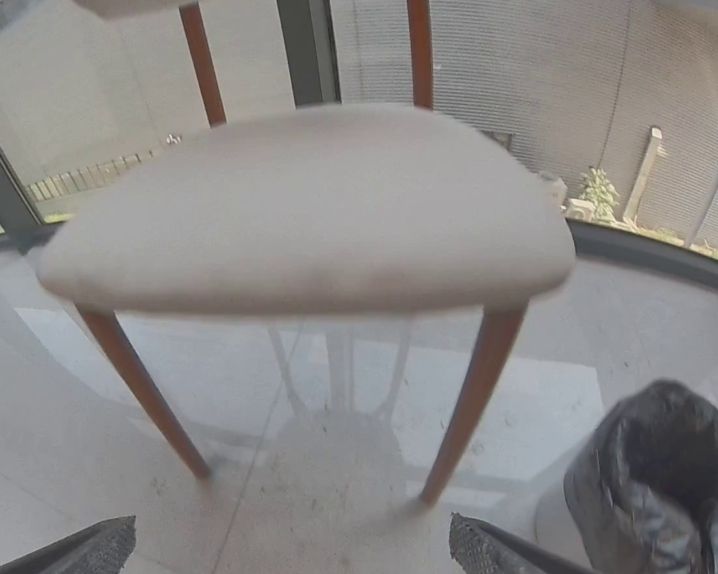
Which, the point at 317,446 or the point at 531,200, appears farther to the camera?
the point at 317,446

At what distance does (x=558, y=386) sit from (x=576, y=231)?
1.770 ft

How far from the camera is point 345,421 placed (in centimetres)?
56.0

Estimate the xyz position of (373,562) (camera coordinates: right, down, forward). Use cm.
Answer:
(3.9, 37.9, 38.1)

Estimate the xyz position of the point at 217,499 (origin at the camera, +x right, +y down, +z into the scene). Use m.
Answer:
(-0.219, 0.340, 0.439)

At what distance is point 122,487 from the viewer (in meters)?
0.43

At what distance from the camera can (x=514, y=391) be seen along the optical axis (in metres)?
0.61

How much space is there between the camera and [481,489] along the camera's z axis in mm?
467

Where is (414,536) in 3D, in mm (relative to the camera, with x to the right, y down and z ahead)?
(98, 351, 412)

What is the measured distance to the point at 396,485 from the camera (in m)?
0.47

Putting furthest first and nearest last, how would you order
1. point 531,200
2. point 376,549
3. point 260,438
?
point 260,438 → point 376,549 → point 531,200

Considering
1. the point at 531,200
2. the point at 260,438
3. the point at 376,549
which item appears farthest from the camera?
the point at 260,438

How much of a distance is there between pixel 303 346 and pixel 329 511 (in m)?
0.34

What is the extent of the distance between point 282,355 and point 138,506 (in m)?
0.41

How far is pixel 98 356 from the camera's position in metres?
0.67

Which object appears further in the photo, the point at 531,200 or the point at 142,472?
the point at 142,472

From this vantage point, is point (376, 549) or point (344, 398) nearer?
point (376, 549)

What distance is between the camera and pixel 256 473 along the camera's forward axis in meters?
0.48

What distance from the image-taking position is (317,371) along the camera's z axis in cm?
64.5

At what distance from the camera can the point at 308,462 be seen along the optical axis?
1.634ft

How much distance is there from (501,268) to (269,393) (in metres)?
0.53

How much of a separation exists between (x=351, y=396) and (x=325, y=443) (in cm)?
10.5

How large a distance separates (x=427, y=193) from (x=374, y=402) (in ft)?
1.51
